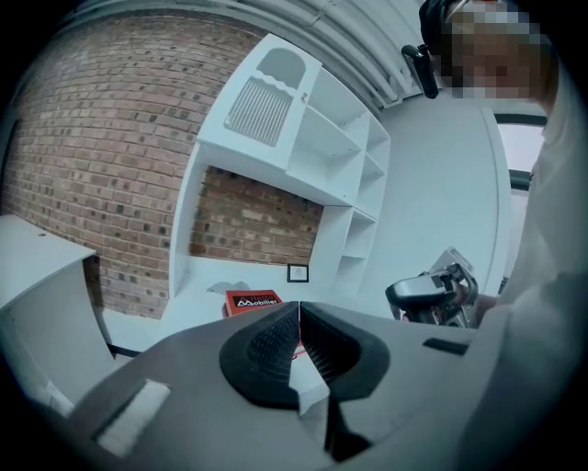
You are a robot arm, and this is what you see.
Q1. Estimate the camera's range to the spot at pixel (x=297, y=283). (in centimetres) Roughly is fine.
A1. 80 centimetres

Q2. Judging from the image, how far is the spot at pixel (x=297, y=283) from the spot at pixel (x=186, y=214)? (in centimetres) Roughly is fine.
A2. 66 centimetres

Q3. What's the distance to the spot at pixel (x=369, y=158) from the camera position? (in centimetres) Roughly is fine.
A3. 70 centimetres

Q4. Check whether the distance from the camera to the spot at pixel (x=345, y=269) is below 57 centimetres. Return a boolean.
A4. false

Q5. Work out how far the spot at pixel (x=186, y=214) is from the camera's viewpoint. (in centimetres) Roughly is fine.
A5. 40 centimetres

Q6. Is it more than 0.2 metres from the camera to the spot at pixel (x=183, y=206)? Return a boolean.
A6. true

